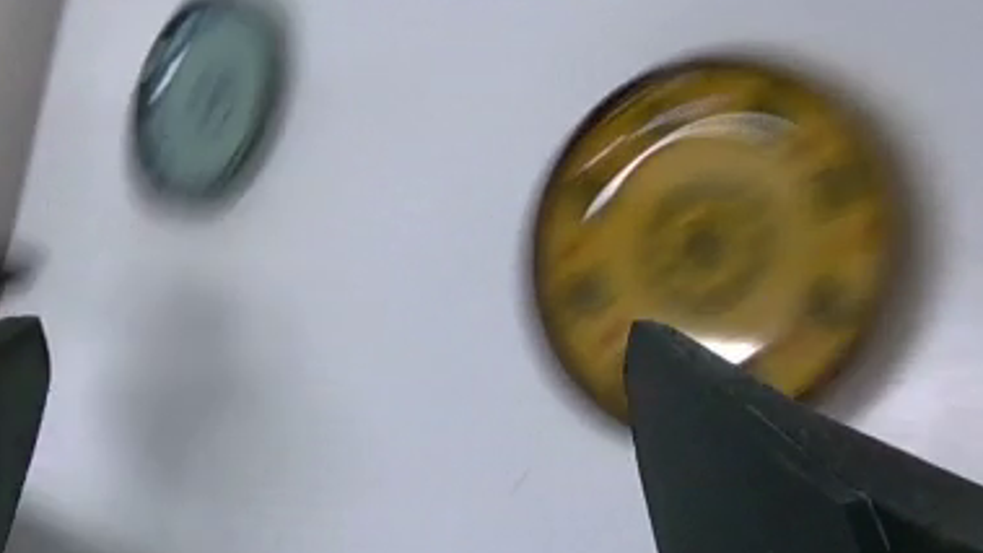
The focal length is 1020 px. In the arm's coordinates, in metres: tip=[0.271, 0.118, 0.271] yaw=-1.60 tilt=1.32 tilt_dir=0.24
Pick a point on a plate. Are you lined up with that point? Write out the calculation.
Plate: at (719, 203)
Spot straight below the gripper: (947, 463)
Error right in the image ≈ -0.064 m
Error up in the image ≈ 0.100 m
Image right, in the arm's axes = (cos(yaw), sin(yaw)) = (cos(-1.60), sin(-1.60)) = (-0.029, -1.000)
Image up, in the arm's axes = (-sin(yaw), cos(yaw)) = (1.000, -0.029)
Move = error right × image right + error up × image up = -0.064 × (-0.029, -1.000) + 0.100 × (1.000, -0.029) = (0.102, 0.061) m
Goal = tip + move = (0.271, 0.118) + (0.102, 0.061) = (0.373, 0.179) m
Length of the move = √(0.102² + 0.061²) = 0.119 m
Lined up (within 0.02 m)? 0.119 ≥ 0.02, so no
